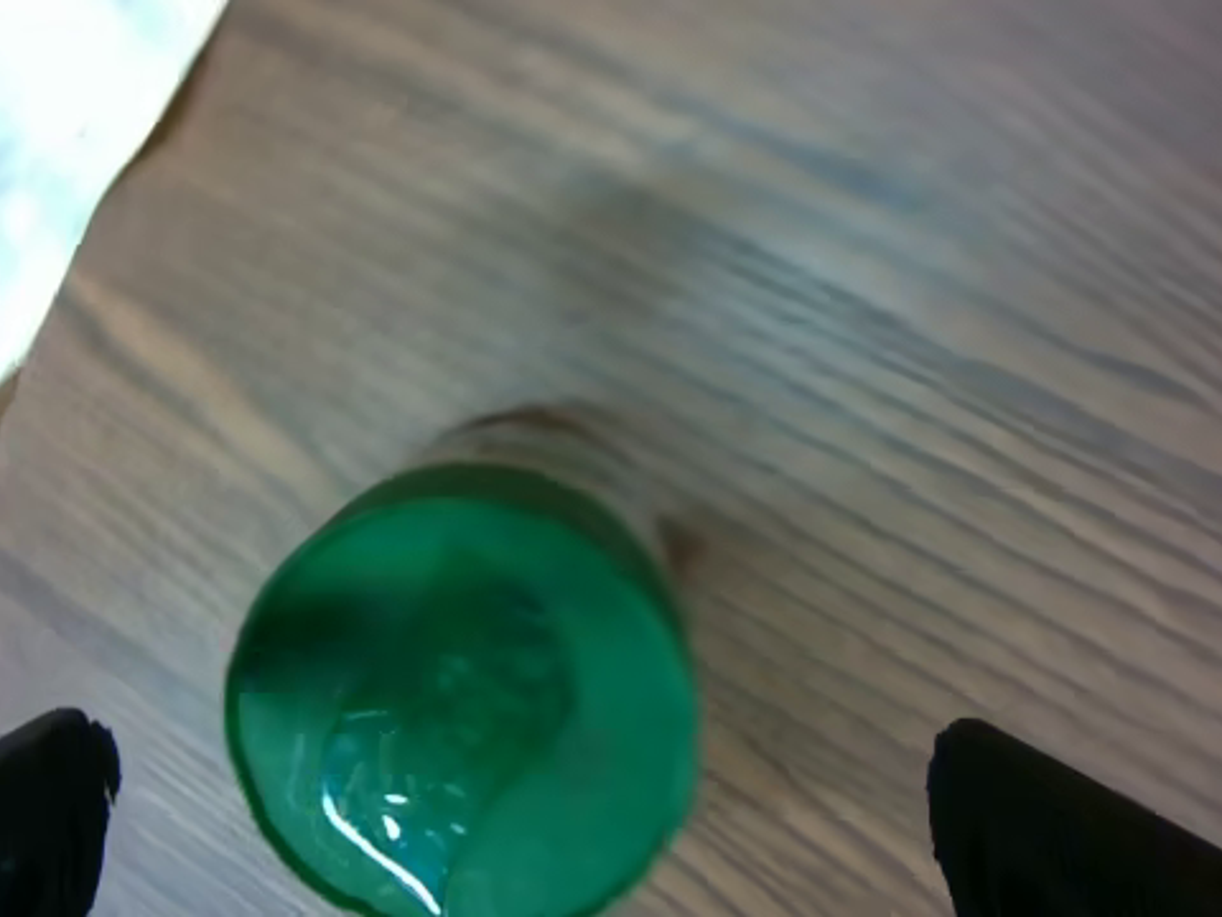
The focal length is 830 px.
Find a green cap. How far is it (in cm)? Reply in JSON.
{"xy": [462, 701], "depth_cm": 10.6}
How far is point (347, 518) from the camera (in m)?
0.109
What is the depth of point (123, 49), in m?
0.173
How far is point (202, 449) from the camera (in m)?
0.197
